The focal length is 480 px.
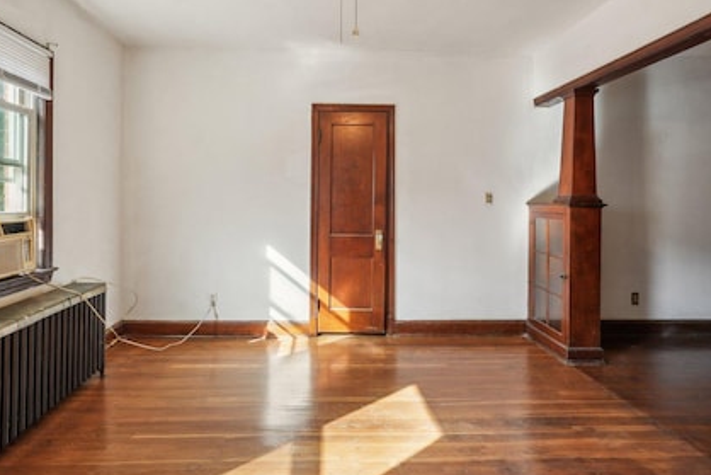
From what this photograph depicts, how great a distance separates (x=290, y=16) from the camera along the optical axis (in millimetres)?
3590

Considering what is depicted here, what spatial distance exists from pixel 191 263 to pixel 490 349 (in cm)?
287

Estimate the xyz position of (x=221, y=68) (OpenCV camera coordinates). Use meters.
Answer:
(-1.29, -1.62, 4.44)

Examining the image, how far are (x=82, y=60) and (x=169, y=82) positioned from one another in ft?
2.97

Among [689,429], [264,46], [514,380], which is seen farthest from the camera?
[264,46]

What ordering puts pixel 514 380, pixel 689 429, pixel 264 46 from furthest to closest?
pixel 264 46 → pixel 514 380 → pixel 689 429

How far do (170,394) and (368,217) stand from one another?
2.35 meters

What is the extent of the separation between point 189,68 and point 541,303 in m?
3.98

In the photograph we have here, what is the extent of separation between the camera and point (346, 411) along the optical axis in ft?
9.84

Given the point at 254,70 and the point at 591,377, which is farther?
the point at 254,70

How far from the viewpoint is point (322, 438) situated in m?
2.65

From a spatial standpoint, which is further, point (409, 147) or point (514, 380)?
point (409, 147)

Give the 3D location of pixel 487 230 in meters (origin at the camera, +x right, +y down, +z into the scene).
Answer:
(1.28, -0.08, 4.76)

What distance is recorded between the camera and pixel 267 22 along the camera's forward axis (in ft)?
12.2

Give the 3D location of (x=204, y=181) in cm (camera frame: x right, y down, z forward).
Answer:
(-145, -55, 448)

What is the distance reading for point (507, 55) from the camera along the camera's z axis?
465 cm

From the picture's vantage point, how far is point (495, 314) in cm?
480

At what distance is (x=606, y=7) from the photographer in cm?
347

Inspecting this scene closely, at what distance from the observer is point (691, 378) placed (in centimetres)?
371

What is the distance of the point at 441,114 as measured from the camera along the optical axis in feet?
15.4

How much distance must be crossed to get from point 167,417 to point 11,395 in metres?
0.83

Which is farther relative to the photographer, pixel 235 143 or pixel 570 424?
pixel 235 143

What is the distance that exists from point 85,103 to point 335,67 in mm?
2227
